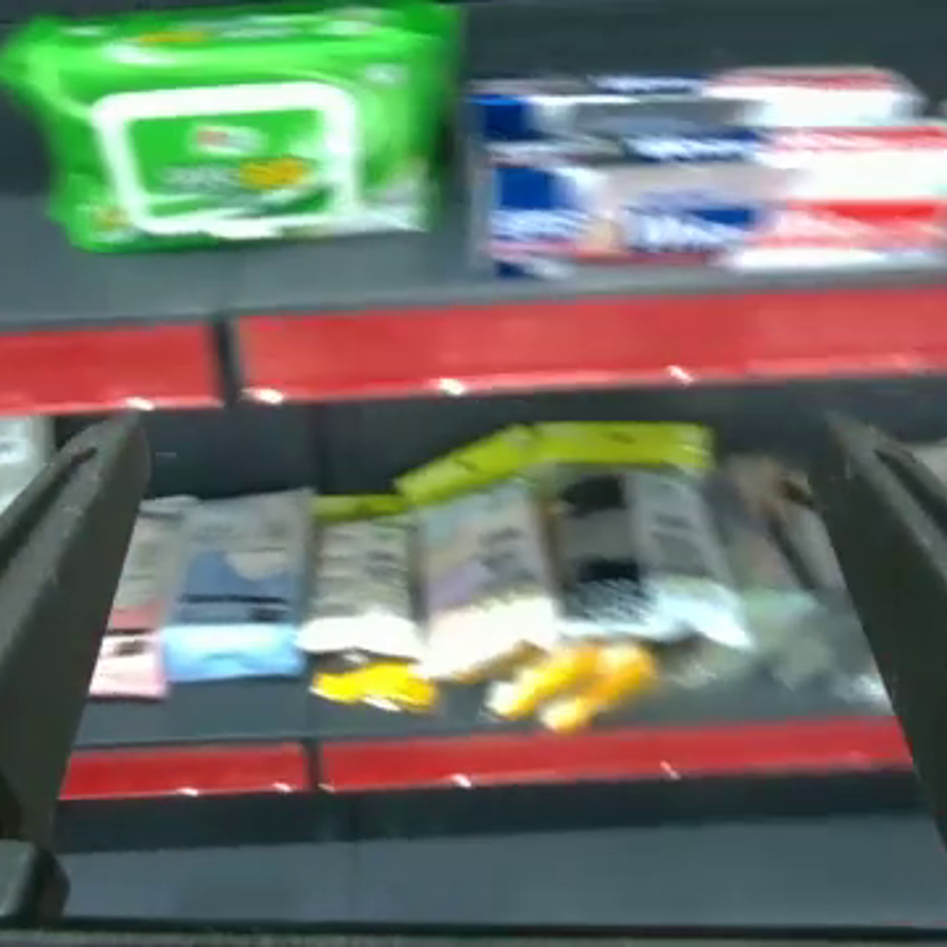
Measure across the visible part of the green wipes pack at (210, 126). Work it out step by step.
Real span: about 18.7 cm
Opposite edges: (47, 137), (441, 111)
Span in pixels = sqrt((441 - 47)^2 + (137 - 111)^2) = 395 px
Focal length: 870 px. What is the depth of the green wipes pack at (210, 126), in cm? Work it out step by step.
Depth = focal length * real span / span in pixels = 870 * 18.7 / 395 = 41.2 cm
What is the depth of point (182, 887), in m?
0.968
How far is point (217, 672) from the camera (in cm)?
73.0
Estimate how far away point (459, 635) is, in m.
0.696
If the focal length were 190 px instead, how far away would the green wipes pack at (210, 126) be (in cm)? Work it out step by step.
Depth = focal length * real span / span in pixels = 190 * 18.7 / 395 = 9.0 cm
